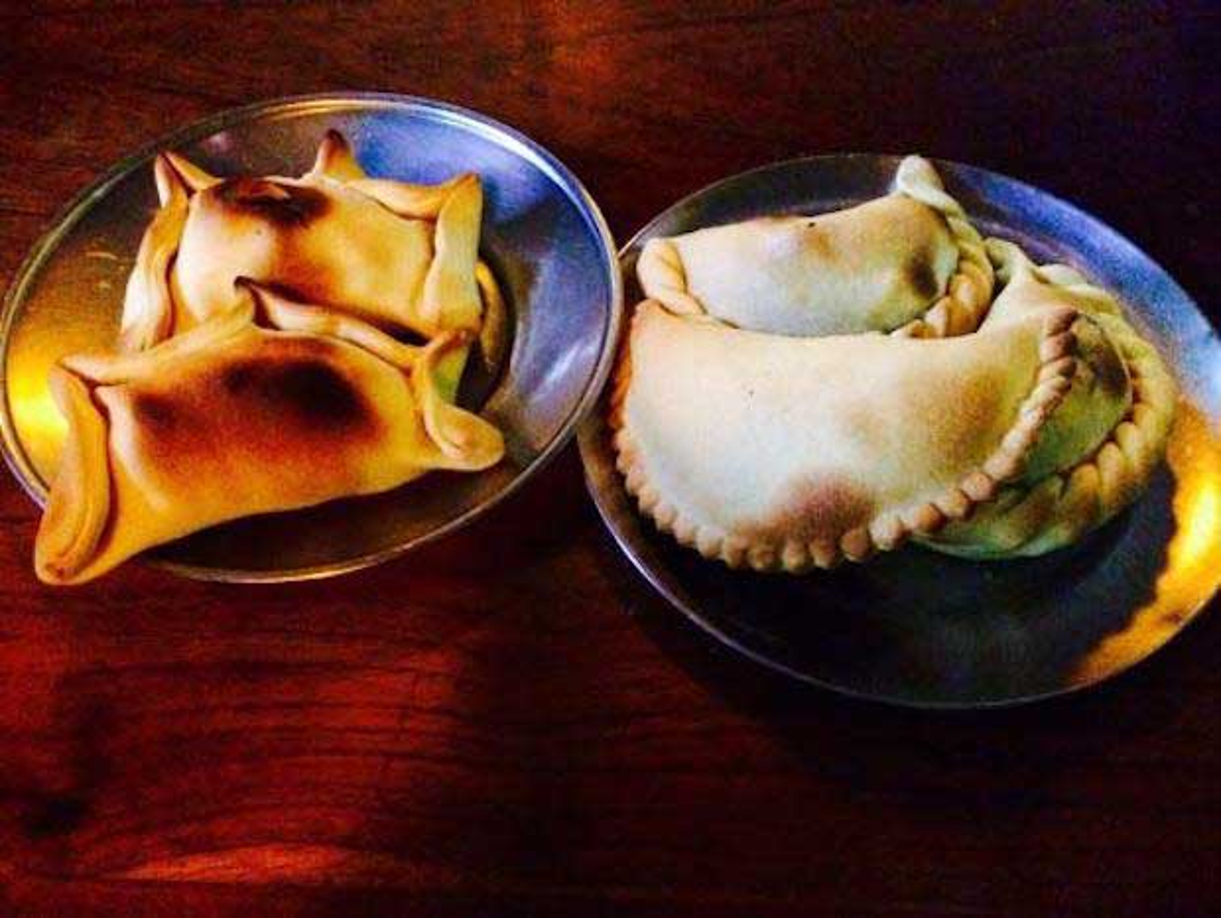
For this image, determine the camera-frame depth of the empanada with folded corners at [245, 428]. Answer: About 49.1 centimeters.
